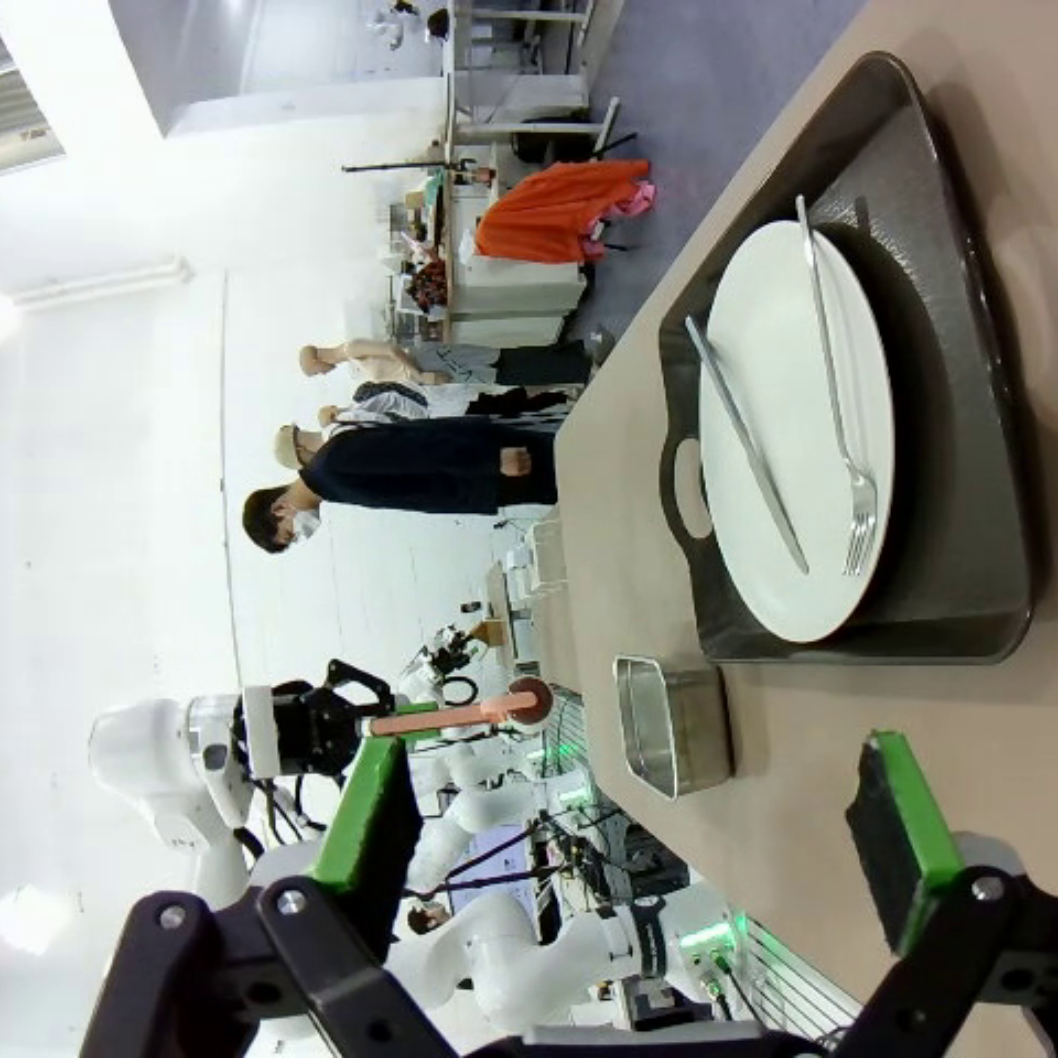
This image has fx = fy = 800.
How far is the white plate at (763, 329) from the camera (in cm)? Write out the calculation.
Physical size ≈ 25.4 cm
Opposite edges: (785, 223), (808, 639)
Size in pixels = sqrt((808 - 785)^2 + (639 - 223)^2) = 417 px
Depth = focal length * physical size / size in pixels = 800 * 25.4 / 417 = 48.7 cm
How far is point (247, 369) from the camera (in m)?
4.135
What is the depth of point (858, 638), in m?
0.451
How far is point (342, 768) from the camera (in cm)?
66.6
